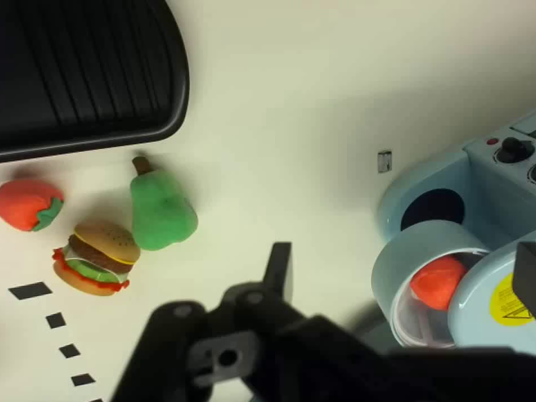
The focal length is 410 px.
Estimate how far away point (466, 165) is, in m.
0.482
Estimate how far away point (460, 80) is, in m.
0.481
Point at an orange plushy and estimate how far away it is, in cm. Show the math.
Position in the image: (26, 202)
Opposite edges: (11, 226), (41, 181)
Span in pixels = √((41 - 11)² + (226 - 181)²) = 54 px
Physical span ≈ 4.9 cm
Depth = focal length · physical span / span in pixels = 410 · 4.9 / 54 = 37.2 cm
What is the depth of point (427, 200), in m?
0.493
